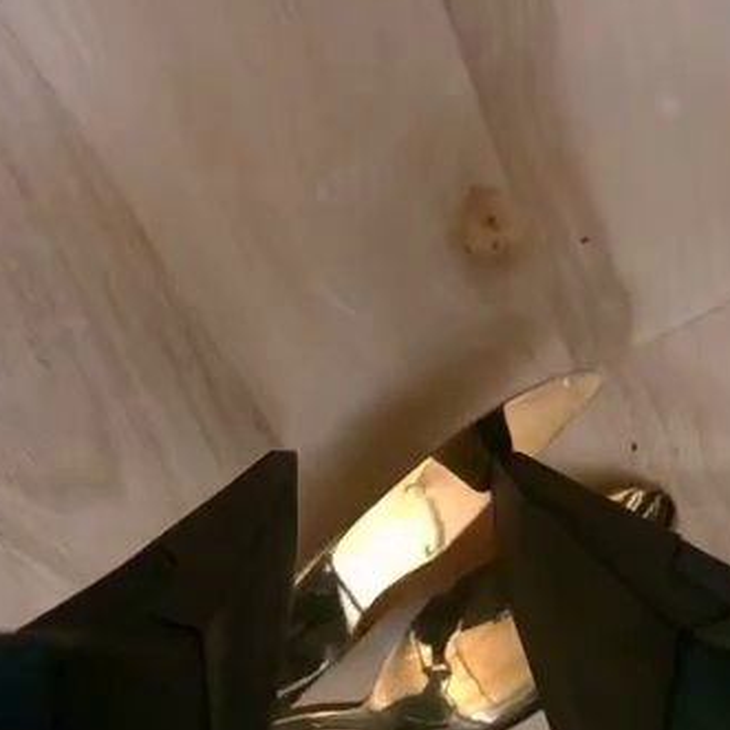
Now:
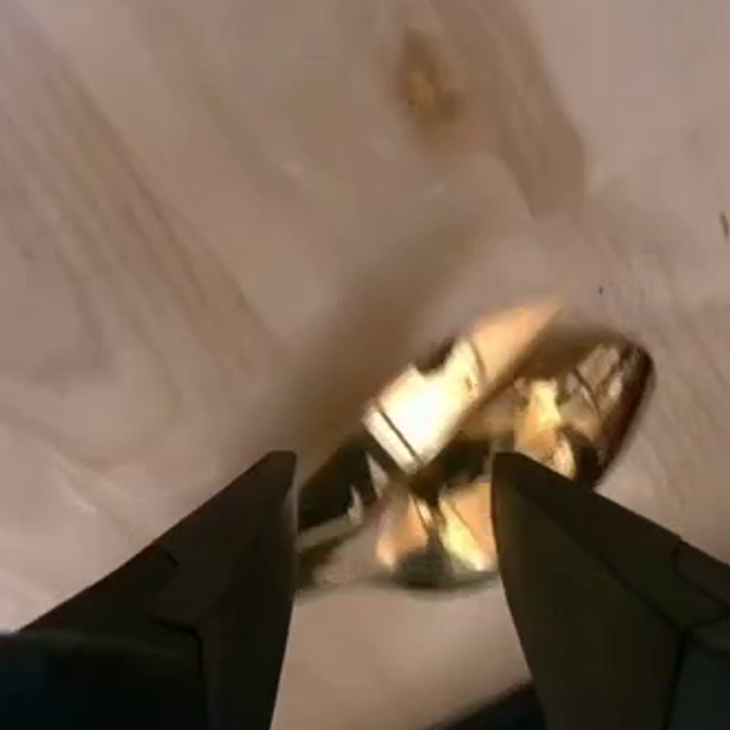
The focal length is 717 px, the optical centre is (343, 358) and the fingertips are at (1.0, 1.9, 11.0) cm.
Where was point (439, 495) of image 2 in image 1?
[446, 639]
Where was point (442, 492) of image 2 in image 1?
[449, 636]
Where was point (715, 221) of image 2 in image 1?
out of view
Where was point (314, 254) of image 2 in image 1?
[344, 384]
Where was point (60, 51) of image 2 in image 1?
[107, 163]
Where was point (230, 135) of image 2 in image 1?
[275, 262]
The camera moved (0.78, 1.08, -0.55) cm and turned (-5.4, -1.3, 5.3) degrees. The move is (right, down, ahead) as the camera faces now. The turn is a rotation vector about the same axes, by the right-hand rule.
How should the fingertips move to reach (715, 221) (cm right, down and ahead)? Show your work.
Match in image 1: out of view, so can't triangulate
Depth by eye ≈ 12.7 cm
Right of the camera = (x − centre x) × depth ÷ focal length = (715 − 343) × 12.7 ÷ 717 = 6.6 cm
Down from the camera = (y − centre y) × depth ÷ focal length = (221 − 358) × 12.7 ÷ 717 = -2.4 cm
Offset = (right, down, depth) − fingertips = (6.6, -2.4, 12.7) − (1.0, 1.9, 11.0) = (5.6, -4.3, 1.7) cm
Would the fingertips close on that exact spot? no
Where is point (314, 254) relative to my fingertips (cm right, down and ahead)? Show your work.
Match in image 1: (344, 384)
Lens distortion: small
With the camera's turn undone = (344, 384) rotated by (5.4, 1.3, -5.3) degrees = (360, 315)
Parallax in y = 315 − 254 = 61 px
Pixels from centre = 315 − 358 = -43 px
Depth = (focal length × move down − pixels from centre × move ahead) ÷ parallax = (717 × 1.08 − (-43) × (-0.55)) ÷ 61 = (774.36 − 23.65) ÷ 61 = 750.71 ÷ 61 = 12.3 cm
Right of the camera = (x − centre x) × depth ÷ focal length = (314 − 343) × 12.3 ÷ 717 = -0.5 cm
Down from the camera = (y − centre y) × depth ÷ focal length = (254 − 358) × 12.3 ÷ 717 = -1.8 cm
Offset = (right, down, depth) − fingertips = (-0.5, -1.8, 12.3) − (1.0, 1.9, 11.0) = (-1.5, -3.7, 1.3) cm
Would the fingertips close on that exact spot? no
